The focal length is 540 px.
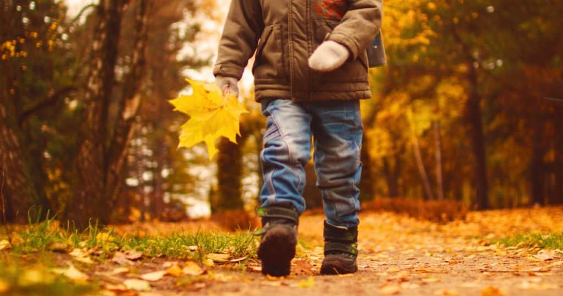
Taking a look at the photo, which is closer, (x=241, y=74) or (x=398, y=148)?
(x=241, y=74)

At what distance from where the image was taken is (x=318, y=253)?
14.6ft

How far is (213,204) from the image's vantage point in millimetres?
13766

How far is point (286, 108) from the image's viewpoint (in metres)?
2.72

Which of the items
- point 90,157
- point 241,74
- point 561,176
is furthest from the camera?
point 561,176

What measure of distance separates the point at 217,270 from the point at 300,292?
70 cm

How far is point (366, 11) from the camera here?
272 centimetres

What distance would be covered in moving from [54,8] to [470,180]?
20609 mm

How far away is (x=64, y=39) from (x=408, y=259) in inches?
229

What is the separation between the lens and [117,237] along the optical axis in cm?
300

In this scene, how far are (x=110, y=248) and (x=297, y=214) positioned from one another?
0.97 m

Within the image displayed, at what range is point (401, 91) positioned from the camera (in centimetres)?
1465

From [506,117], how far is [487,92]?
1.17 m

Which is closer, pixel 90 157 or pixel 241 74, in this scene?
pixel 241 74

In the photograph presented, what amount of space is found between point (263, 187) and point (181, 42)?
16847 mm

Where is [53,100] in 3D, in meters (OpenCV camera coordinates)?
(-3.19, -0.66, 7.48)

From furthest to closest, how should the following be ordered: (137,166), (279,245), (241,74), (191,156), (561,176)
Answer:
(191,156), (137,166), (561,176), (241,74), (279,245)

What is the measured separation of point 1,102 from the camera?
5.45m

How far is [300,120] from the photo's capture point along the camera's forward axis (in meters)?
2.71

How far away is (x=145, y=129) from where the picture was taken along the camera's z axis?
19328 mm

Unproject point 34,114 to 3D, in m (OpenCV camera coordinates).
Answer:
(-3.67, -0.50, 7.97)

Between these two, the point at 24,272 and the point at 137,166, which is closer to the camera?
the point at 24,272

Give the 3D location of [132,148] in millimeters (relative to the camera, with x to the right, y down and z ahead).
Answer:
(-5173, 29, 18547)
